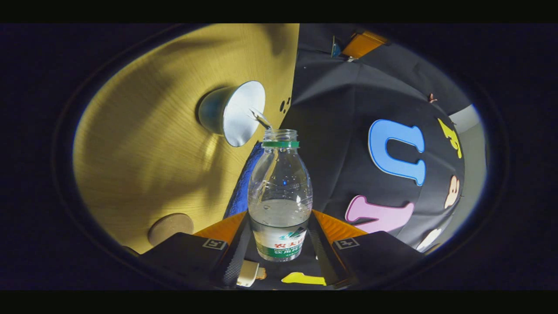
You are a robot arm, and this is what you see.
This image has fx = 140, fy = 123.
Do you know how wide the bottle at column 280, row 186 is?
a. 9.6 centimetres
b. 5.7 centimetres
b
